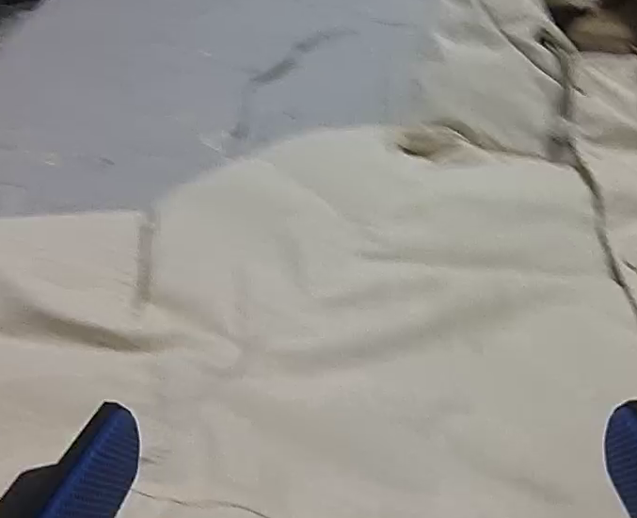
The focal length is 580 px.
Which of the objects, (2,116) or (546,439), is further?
(2,116)

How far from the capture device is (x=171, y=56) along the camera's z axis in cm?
52.9

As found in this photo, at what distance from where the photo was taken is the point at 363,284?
27.4 cm

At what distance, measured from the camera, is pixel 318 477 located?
20.6 centimetres

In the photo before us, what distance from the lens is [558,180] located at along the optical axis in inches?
12.44

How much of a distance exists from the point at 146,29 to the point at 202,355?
47.3cm

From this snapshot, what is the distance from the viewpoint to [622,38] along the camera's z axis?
0.399 meters

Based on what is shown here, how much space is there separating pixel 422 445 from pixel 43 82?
508mm

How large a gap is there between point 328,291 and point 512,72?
19.1 cm

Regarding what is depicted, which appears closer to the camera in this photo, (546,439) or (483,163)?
(546,439)

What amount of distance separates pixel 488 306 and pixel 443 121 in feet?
0.477

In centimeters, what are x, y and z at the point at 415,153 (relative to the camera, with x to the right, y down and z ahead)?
(6.0, -6.6, 35.3)

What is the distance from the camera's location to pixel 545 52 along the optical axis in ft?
1.101

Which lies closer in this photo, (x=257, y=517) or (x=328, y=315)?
(x=257, y=517)

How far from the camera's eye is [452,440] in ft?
0.715

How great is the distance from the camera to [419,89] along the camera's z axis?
377 mm

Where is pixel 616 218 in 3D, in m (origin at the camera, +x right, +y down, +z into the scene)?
(0.170, -0.023, 0.299)
